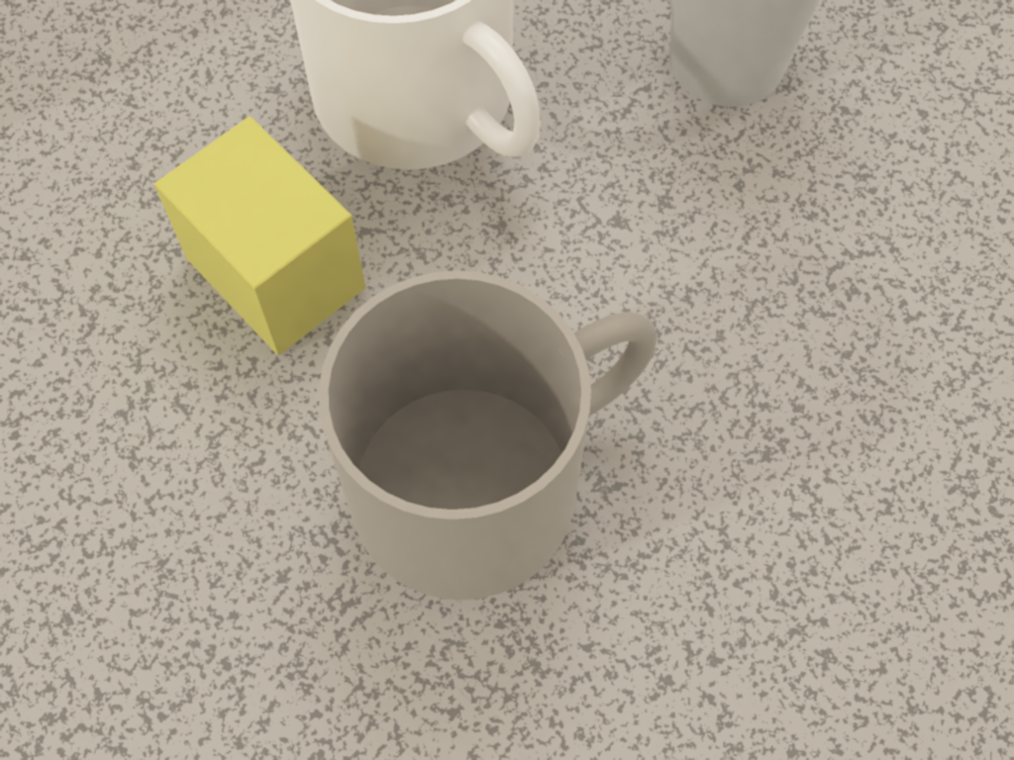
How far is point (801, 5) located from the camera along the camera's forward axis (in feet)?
1.664

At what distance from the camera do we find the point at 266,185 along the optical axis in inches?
19.09

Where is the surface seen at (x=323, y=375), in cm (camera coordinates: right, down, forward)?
(-5.8, -0.1, 41.3)

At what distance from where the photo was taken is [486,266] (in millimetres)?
536

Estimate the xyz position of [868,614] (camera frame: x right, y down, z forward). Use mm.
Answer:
(132, 85, 476)

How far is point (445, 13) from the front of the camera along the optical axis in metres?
0.472

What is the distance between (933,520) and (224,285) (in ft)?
0.937

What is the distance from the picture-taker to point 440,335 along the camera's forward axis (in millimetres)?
464

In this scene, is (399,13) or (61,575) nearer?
(61,575)

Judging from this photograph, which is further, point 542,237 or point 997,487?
point 542,237

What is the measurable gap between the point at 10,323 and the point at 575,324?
0.227 meters

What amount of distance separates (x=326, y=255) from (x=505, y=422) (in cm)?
9.3

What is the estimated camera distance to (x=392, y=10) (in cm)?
58.6

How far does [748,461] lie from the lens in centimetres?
50.1

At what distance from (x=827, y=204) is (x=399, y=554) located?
0.792ft

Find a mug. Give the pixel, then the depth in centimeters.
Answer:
(466,426), 50.2 centimeters

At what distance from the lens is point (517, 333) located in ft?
1.484

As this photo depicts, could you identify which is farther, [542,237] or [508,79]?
[542,237]
